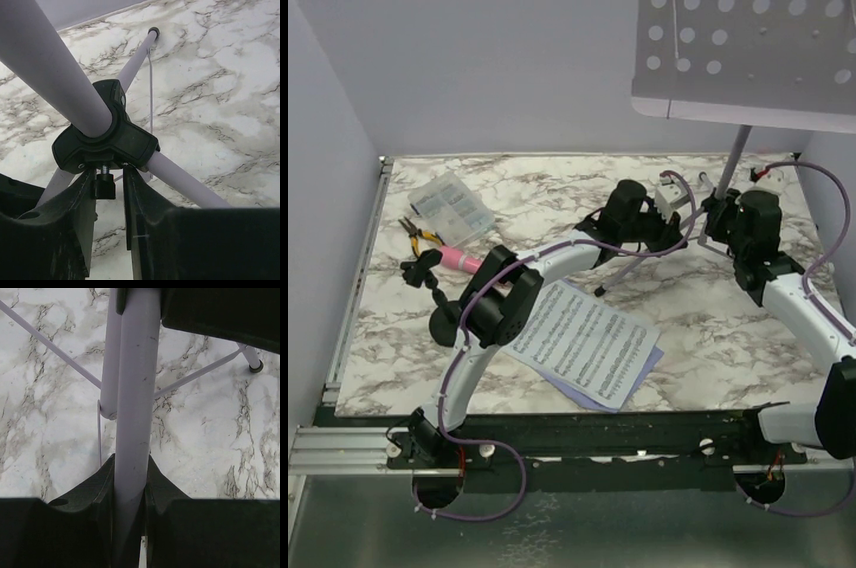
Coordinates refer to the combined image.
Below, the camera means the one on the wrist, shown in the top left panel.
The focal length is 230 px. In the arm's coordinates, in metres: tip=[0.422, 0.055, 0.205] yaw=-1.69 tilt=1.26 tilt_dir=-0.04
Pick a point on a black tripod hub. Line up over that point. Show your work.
Black tripod hub: pixel (107, 137)
Spot straight below the gripper: (111, 171)
Error right in the image ≈ 0.009 m
Error up in the image ≈ 0.009 m
Image right, in the arm's axes = (cos(yaw), sin(yaw)) = (cos(-1.69), sin(-1.69)) = (-0.119, -0.993)
Image up, in the arm's axes = (-sin(yaw), cos(yaw)) = (0.993, -0.119)
Move = error right * image right + error up * image up = 0.009 * (-0.119, -0.993) + 0.009 * (0.993, -0.119) = (0.008, -0.010) m
Target = tip + move = (0.422, 0.055) + (0.008, -0.010) = (0.430, 0.045) m
Distance to move = sqrt(0.008^2 + (-0.010)^2) = 0.013 m
Lined up before moving (within 0.02 m)? 0.013 < 0.02, so yes
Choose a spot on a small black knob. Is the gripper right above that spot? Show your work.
Small black knob: pixel (105, 187)
Spot straight below the gripper: (111, 171)
Error right in the image ≈ 0.000 m
Error up in the image ≈ -0.012 m
Image right, in the arm's axes = (cos(yaw), sin(yaw)) = (cos(-1.69), sin(-1.69)) = (-0.119, -0.993)
Image up, in the arm's axes = (-sin(yaw), cos(yaw)) = (0.993, -0.119)
Move = error right * image right + error up * image up = 0.000 * (-0.119, -0.993) + (-0.012) * (0.993, -0.119) = (-0.012, 0.001) m
Target = tip + move = (0.422, 0.055) + (-0.012, 0.001) = (0.410, 0.056) m
Distance to move = sqrt((-0.012)^2 + 0.001^2) = 0.012 m
Lined up (within 0.02 m)? 0.012 < 0.02, so yes
